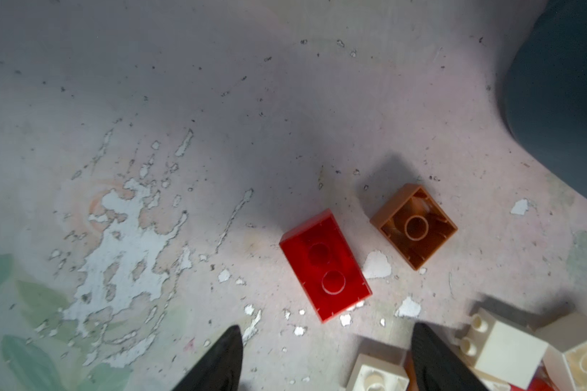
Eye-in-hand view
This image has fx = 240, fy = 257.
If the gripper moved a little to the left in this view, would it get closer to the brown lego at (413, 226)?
no

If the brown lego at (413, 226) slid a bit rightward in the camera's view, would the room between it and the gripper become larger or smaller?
larger

